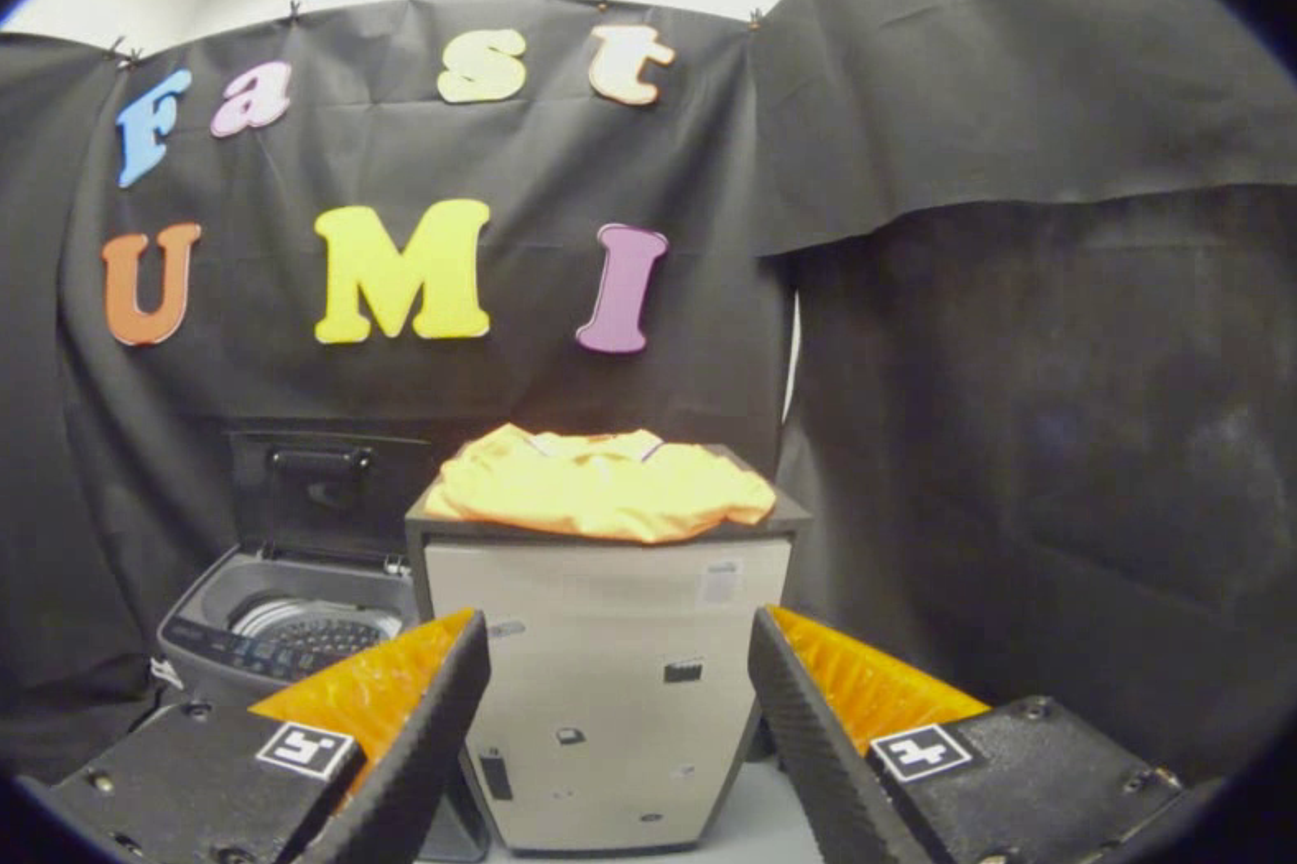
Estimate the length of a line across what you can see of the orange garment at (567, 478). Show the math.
Real span ≈ 31.9 cm
Edge pixels: (442, 465), (774, 500)
Apparent span = √((774 - 442)² + (500 - 465)²) = 334 px
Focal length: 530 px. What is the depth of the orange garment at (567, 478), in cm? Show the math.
Depth = focal length · real span / apparent span = 530 · 31.9 / 334 = 50.6 cm
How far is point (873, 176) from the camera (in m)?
0.641
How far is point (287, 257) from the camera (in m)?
0.870
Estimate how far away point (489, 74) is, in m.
0.881
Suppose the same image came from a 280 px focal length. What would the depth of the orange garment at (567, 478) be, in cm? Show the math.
Depth = focal length · real span / apparent span = 280 · 31.9 / 334 = 26.7 cm
